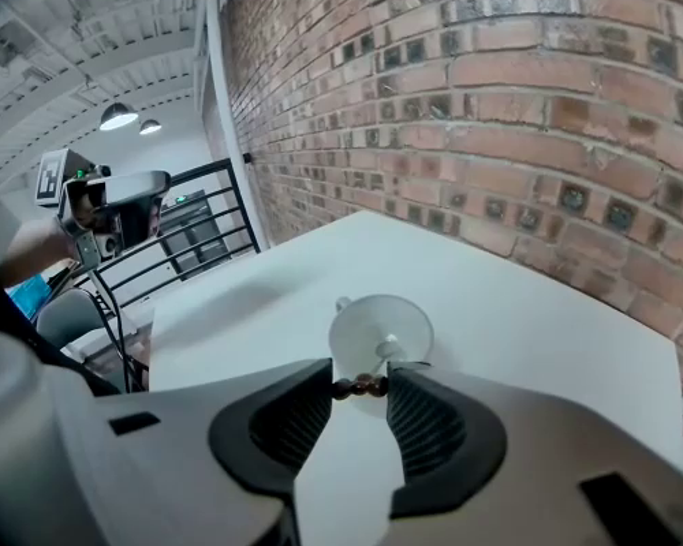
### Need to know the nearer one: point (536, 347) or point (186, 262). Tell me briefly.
Between point (186, 262) and point (536, 347), the nearer to the camera turns out to be point (536, 347).

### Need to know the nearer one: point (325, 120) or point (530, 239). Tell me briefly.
Between point (530, 239) and point (325, 120), the nearer to the camera turns out to be point (530, 239).

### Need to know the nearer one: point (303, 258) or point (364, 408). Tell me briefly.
Between point (364, 408) and point (303, 258), the nearer to the camera turns out to be point (364, 408).

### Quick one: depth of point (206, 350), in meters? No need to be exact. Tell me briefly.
Point (206, 350) lies at roughly 0.28 m from the camera.

